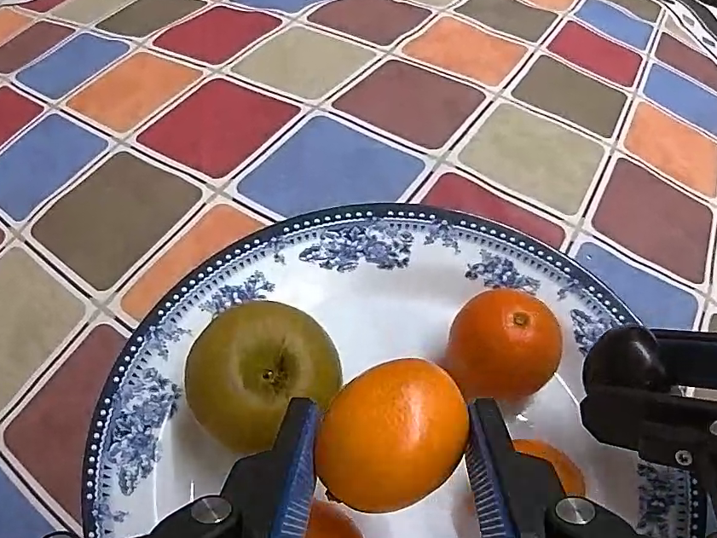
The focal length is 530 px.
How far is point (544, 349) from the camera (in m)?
0.168
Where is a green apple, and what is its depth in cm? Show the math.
Pixel: (258, 356)
Edge pixels: (193, 415), (322, 327)
Size in pixels = √((322 - 193)² + (415 - 327)²) = 156 px
True size ≈ 4.5 cm
Distance = focal length × true size / size in pixels = 530 × 4.5 / 156 = 15.3 cm
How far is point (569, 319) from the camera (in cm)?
19.8
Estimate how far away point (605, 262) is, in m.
0.229
